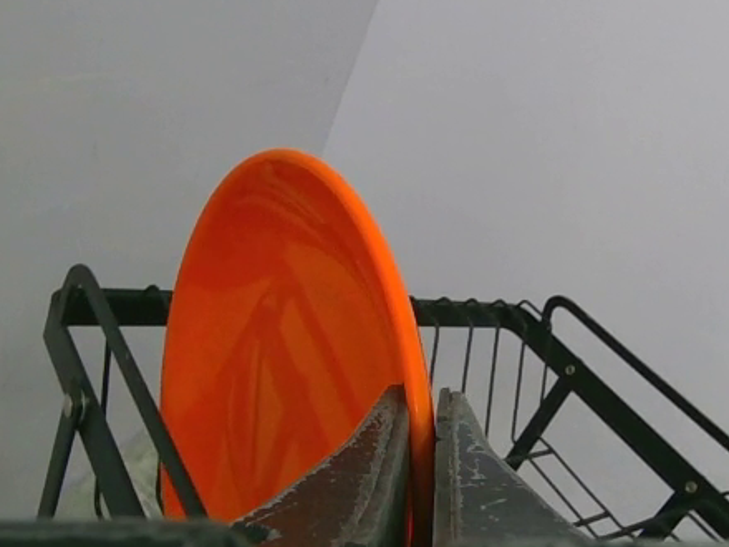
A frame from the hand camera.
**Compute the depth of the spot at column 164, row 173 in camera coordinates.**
about 44 cm

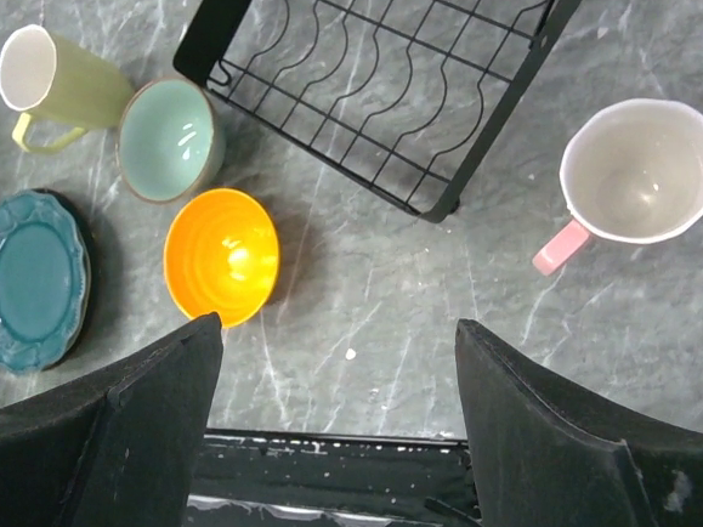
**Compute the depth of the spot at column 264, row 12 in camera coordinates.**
about 51 cm

